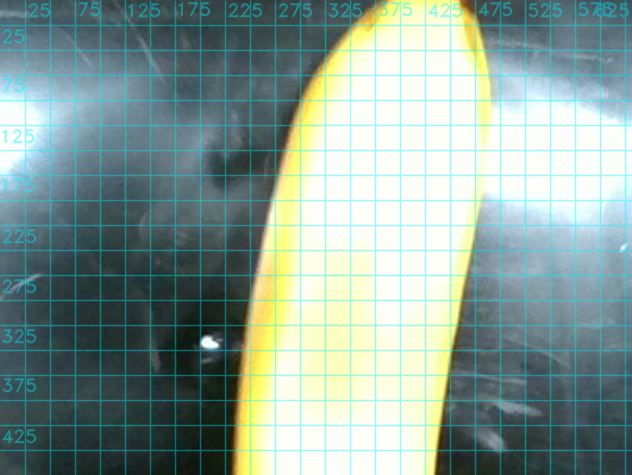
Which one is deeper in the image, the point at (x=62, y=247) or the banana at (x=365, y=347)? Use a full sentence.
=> As for the banana at (x=365, y=347) and the point at (x=62, y=247), the farther away is the point at (x=62, y=247).
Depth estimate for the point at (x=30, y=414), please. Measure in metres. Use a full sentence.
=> In camera coordinates, the point at (x=30, y=414) has a depth of 0.161 metres.
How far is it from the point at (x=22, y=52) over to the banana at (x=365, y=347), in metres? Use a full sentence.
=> The banana at (x=365, y=347) lies at a distance from the point at (x=22, y=52) of about 0.096 metres.
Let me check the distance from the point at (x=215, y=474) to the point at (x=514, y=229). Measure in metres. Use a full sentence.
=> The distance separating the point at (x=215, y=474) and the point at (x=514, y=229) is roughly 0.082 metres.
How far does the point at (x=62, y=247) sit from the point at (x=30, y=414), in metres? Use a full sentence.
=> The 3D distance between the point at (x=30, y=414) and the point at (x=62, y=247) comes to 0.036 metres.
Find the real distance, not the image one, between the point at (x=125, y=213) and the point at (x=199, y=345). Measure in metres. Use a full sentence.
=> The Euclidean distance from the point at (x=125, y=213) to the point at (x=199, y=345) measures 0.031 metres.
